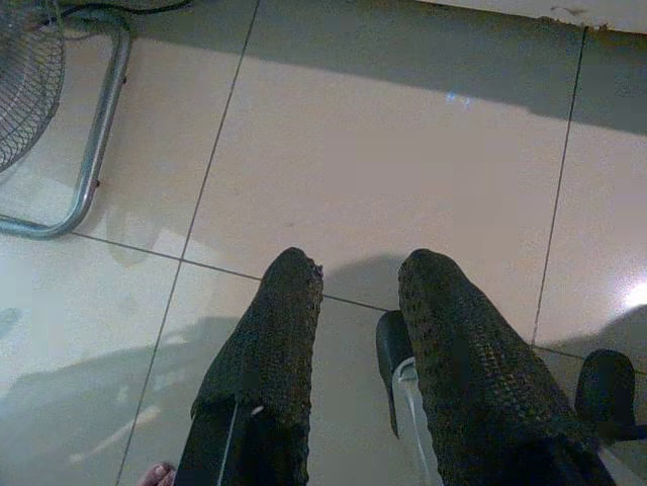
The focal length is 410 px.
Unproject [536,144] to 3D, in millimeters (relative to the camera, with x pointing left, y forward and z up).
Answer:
(-333, 642, 158)

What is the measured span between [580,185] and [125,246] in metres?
0.738

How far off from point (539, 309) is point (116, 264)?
679 mm

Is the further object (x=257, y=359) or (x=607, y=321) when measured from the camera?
(x=607, y=321)

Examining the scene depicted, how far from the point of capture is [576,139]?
637mm

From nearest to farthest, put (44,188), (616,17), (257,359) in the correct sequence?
(257,359)
(616,17)
(44,188)

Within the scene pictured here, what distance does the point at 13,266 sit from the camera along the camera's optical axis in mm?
696

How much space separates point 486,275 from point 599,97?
1.107ft

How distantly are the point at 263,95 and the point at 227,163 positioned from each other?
13.2cm

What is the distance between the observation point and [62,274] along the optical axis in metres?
0.686

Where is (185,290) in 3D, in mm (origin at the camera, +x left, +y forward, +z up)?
(228, 663, -74)

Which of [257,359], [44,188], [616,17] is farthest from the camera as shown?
[44,188]

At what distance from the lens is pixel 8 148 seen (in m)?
0.551

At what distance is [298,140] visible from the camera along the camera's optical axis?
68.4 centimetres

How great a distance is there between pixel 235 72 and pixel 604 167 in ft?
2.043

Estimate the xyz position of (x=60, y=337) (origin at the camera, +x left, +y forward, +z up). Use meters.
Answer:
(0.441, 0.676, -0.155)

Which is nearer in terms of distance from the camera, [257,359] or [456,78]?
[257,359]

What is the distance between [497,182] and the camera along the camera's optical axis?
0.641m

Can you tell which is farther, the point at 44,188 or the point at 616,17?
the point at 44,188

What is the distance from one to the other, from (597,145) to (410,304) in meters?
0.697

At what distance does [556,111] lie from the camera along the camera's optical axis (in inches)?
25.44

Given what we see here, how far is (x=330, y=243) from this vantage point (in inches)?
25.94

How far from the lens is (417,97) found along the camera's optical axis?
0.671 meters
